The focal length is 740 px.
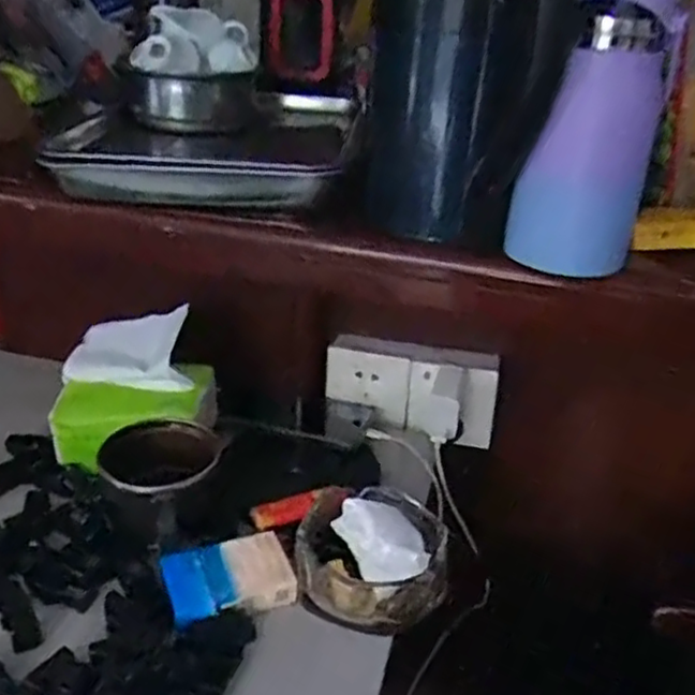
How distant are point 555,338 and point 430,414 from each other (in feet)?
0.430

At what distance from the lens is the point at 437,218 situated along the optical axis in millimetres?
755

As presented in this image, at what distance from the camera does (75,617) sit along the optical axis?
51.0 cm

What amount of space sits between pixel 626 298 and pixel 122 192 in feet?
1.477

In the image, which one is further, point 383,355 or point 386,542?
point 383,355

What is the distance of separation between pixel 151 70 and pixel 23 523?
493 millimetres

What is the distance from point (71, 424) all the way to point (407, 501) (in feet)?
0.976

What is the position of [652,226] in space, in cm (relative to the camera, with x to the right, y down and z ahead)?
(26.2, -10.3, 63.4)

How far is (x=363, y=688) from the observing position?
18.83 inches

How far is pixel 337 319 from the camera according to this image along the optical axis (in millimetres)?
748

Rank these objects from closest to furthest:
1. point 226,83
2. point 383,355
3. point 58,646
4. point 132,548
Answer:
point 58,646
point 132,548
point 383,355
point 226,83

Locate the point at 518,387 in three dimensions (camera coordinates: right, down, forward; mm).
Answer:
(164, 39, 710)

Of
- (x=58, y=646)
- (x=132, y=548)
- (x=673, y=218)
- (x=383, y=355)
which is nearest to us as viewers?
(x=58, y=646)

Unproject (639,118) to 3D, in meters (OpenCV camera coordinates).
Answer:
(0.269, -0.211, 0.680)

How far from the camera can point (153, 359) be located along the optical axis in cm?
64.9

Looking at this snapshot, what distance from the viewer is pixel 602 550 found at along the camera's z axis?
0.767m

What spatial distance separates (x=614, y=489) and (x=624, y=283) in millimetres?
251

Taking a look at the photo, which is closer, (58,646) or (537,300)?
(58,646)

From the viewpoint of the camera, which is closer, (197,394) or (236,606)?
(236,606)

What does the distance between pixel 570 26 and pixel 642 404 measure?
336 mm

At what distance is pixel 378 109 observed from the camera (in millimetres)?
772

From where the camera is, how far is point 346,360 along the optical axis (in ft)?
2.486

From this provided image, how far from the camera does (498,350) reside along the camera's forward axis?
700mm
